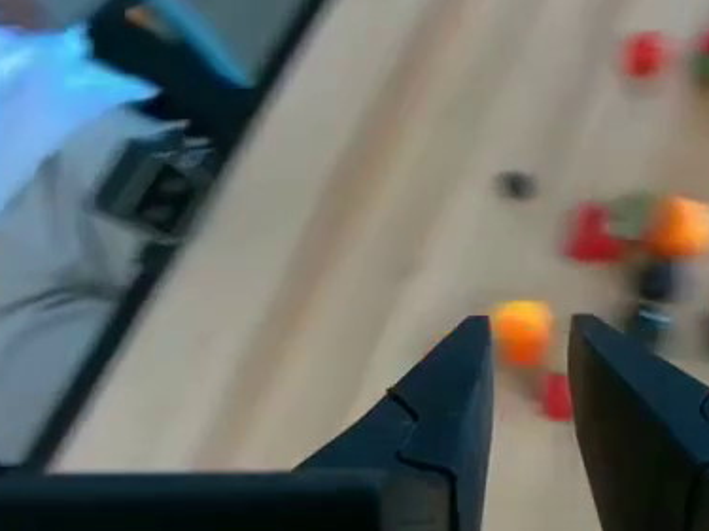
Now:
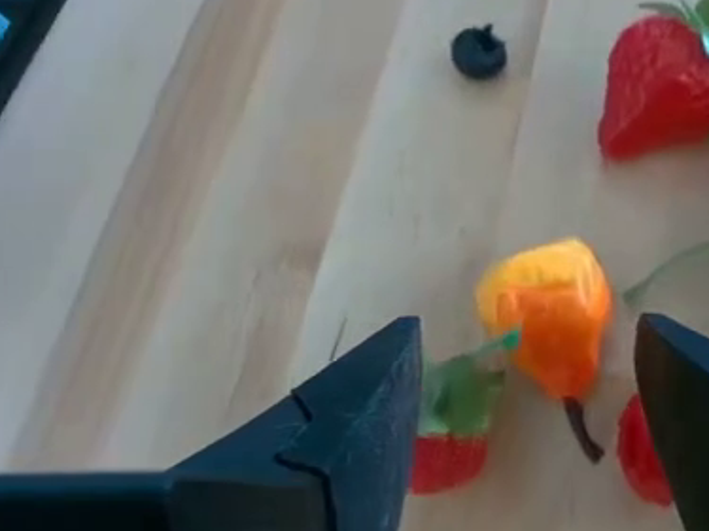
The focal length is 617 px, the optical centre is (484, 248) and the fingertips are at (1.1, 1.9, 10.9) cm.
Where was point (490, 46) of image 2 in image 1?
[524, 182]
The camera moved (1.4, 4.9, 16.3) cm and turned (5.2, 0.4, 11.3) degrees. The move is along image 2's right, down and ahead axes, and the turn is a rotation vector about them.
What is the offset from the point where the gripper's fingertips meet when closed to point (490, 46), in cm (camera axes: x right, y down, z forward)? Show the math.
Same point in image 1: (524, 182)
Lens distortion: small
Corrected for the turn = (524, 182) rotated by (-5.2, -0.4, -11.3) degrees = (511, 232)
Disparity in y = 232 - 46 = 186 px
Pixels from centre = 232 - 248 = -16 px
Depth = (focal length · move down - pixels from centre · move ahead) / disparity = (617 · 4.9 - (-16) · 16.3) / 186 = (3023.3 - (-260.8)) / 186 = 3284.1 / 186 = 17.7 cm
Right of the camera = (x - centre x) · depth / focal length = (490 - 484) · 17.7 / 617 = 0.2 cm
Down from the camera = (y - centre y) · depth / focal length = (46 - 248) · 17.7 / 617 = -5.8 cm
Offset = (right, down, depth) - fingertips = (0.2, -5.8, 17.7) - (1.1, 1.9, 10.9) = (-0.9, -7.7, 6.8) cm
Between the fingers? no
